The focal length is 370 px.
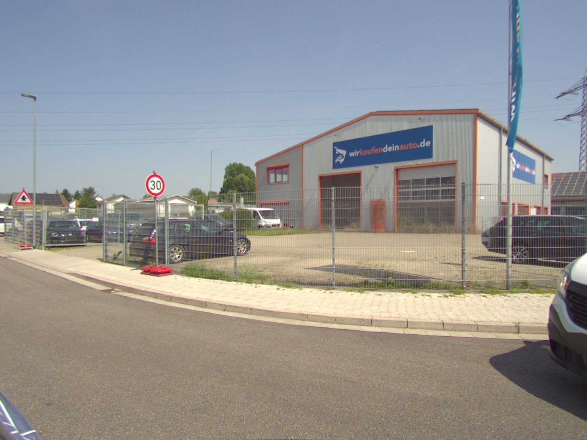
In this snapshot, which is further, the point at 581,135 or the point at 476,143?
the point at 581,135

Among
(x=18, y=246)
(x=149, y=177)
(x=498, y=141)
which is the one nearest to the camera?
(x=149, y=177)

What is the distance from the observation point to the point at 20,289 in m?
8.57

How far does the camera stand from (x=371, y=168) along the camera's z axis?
26581 mm

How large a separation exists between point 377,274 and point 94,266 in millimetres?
9288

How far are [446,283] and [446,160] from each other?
1704 centimetres

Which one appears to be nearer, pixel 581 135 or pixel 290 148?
pixel 290 148

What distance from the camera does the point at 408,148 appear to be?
24604 millimetres

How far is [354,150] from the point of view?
2753 cm

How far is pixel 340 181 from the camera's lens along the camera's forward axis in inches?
1391

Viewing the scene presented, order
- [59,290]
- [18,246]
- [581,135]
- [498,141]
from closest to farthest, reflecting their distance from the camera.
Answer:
[59,290] < [18,246] < [498,141] < [581,135]

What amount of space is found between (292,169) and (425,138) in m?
11.9

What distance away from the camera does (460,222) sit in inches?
274

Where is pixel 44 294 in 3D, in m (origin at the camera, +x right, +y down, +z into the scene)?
(-5.36, 1.57, 7.81)

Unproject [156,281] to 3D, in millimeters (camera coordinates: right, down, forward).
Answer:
(-3363, 1472, 8949)

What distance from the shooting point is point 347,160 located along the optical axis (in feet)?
91.7

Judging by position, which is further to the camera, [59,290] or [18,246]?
[18,246]

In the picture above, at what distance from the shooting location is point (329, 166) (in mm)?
29219

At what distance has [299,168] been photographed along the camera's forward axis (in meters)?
31.6

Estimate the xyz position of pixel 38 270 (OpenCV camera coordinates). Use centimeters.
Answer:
(-828, 158, 1178)

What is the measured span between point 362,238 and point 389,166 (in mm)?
19340

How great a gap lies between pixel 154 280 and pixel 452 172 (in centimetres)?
1967

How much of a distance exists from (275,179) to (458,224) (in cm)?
2740
